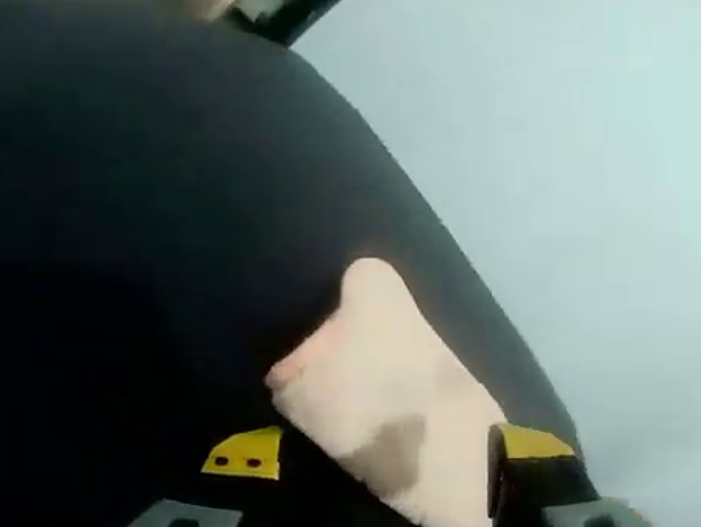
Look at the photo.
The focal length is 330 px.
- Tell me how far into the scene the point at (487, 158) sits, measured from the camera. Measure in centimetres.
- From where the picture was taken, the point at (487, 158) is about 65.0 cm away.
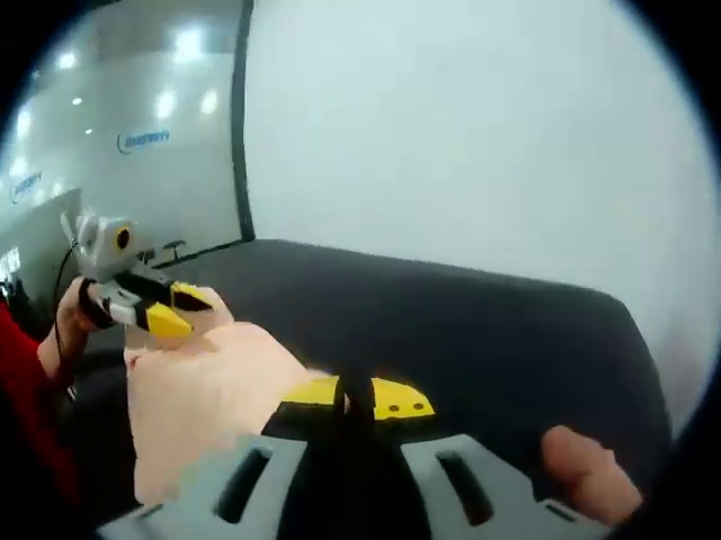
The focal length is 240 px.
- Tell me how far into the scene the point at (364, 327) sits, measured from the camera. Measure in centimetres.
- From where the picture was taken, the point at (364, 327) is about 28.2 cm away.
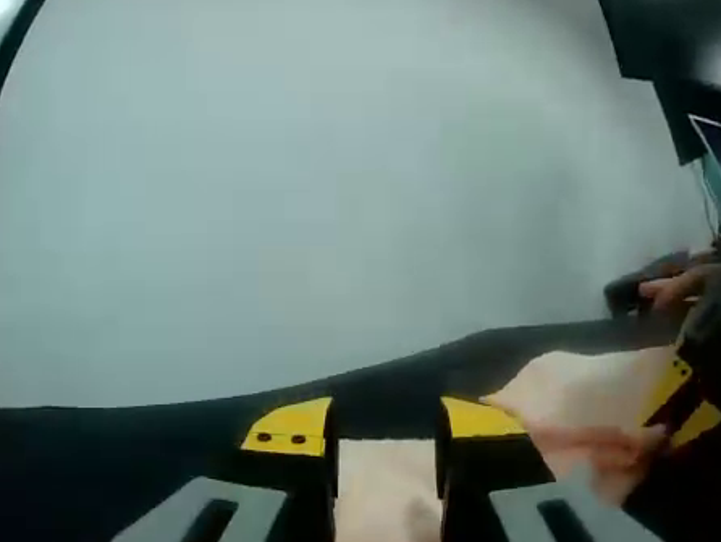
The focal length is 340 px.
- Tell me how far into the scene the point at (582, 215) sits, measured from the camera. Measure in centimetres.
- From where the picture was taken, the point at (582, 215) is about 111.6 cm away.
